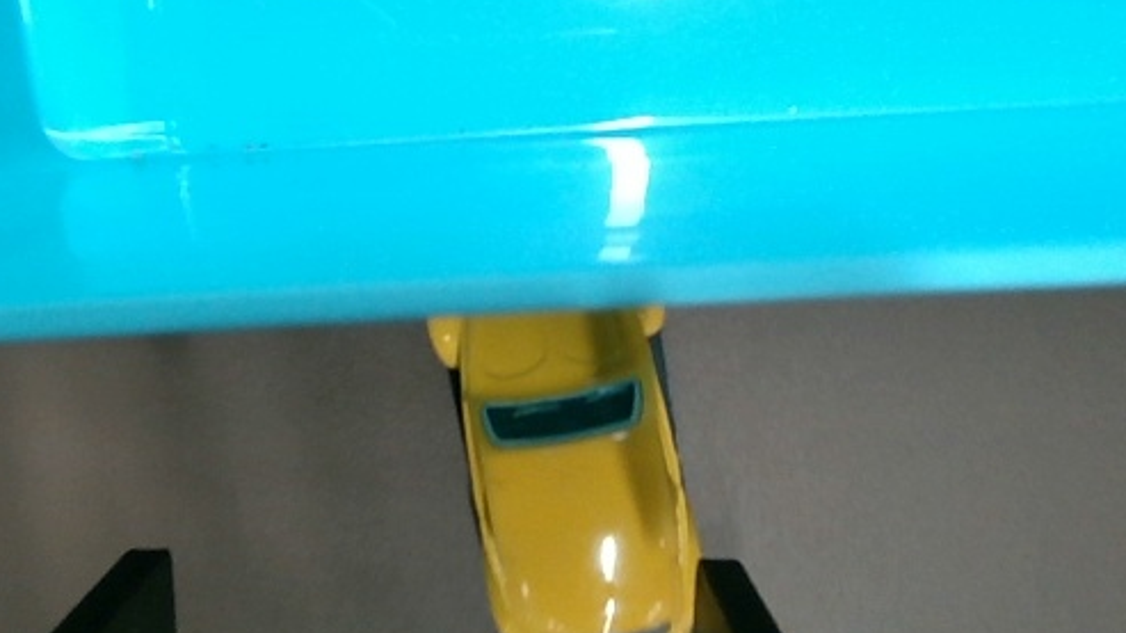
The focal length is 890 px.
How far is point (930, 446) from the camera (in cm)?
20.0
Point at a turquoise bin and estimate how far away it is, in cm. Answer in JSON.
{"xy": [167, 21], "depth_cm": 18.5}
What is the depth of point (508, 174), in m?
0.155
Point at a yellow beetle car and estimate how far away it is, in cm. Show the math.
Position in the image: (588, 535)
Opposite edges: (473, 506), (678, 472)
Apparent span = √((678 − 473)² + (506 − 472)²) = 208 px
Actual span ≈ 4.1 cm
Depth = focal length × actual span / apparent span = 890 × 4.1 / 208 = 17.5 cm
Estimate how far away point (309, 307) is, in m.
0.098
